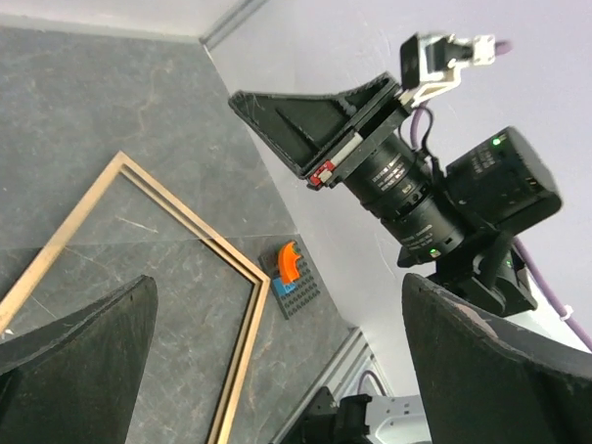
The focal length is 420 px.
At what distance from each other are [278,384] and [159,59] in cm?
61.8

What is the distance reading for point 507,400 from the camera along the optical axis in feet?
0.258

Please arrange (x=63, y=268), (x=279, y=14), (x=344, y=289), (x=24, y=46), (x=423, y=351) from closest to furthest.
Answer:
(x=423, y=351) → (x=63, y=268) → (x=24, y=46) → (x=279, y=14) → (x=344, y=289)

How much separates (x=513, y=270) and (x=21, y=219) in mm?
517

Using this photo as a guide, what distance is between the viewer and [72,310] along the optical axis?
48.8 cm

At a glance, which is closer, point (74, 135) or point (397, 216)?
point (397, 216)

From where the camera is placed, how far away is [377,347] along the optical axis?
96.8cm

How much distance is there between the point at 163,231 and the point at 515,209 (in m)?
0.489

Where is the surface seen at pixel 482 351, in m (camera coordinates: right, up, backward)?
(0.038, -0.027, -0.088)

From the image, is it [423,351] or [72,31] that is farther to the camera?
[72,31]

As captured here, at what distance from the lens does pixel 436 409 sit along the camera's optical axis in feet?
0.374

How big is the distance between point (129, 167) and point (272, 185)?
1.156ft

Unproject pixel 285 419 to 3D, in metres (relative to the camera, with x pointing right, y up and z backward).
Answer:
(-0.019, -0.327, -0.693)

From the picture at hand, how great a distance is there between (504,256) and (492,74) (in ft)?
1.616

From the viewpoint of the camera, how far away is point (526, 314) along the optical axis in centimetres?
35.5

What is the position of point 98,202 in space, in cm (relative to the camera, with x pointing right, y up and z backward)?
(-26.8, 2.6, -56.3)

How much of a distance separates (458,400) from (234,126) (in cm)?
83.2

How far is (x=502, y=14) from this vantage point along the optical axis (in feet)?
2.229

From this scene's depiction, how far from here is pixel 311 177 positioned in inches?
11.97

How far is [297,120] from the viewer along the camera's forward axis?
1.034 ft

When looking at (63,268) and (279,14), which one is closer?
(63,268)

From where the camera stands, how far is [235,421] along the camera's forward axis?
61.4cm

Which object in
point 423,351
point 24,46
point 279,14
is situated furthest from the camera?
point 279,14
